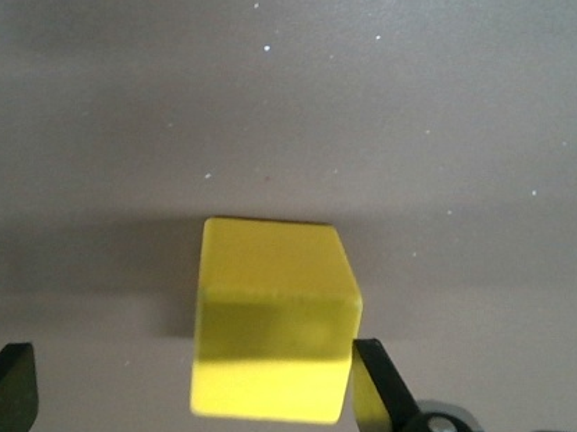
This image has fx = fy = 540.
86 millimeters wide hole, the block at 280,300 pass or not
Return a boolean. true
what depth is the block at 280,300 at Maybe 152 millimeters.
